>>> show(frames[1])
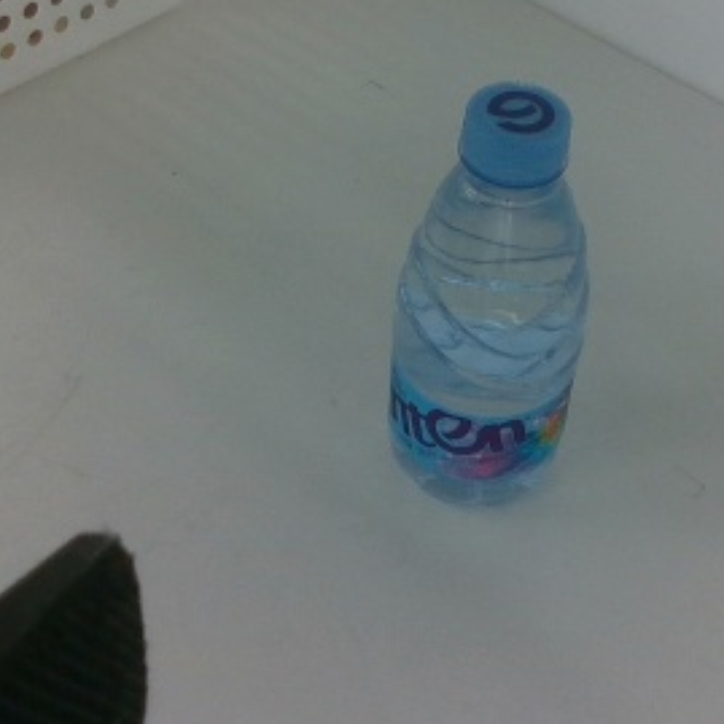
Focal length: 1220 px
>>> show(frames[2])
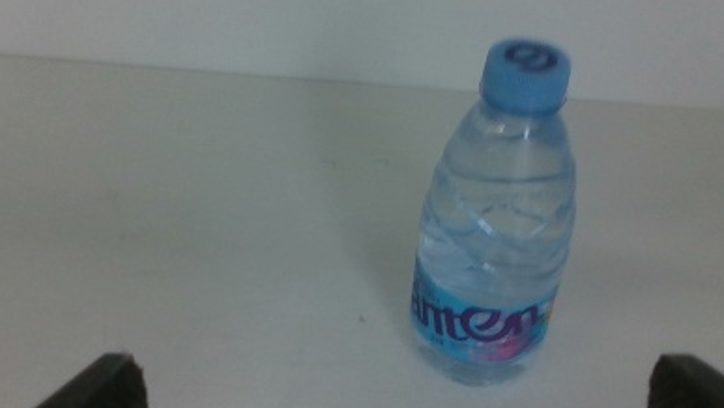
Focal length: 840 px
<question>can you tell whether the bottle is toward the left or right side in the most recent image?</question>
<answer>Right.</answer>
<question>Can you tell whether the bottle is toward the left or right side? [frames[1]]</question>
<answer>Right.</answer>
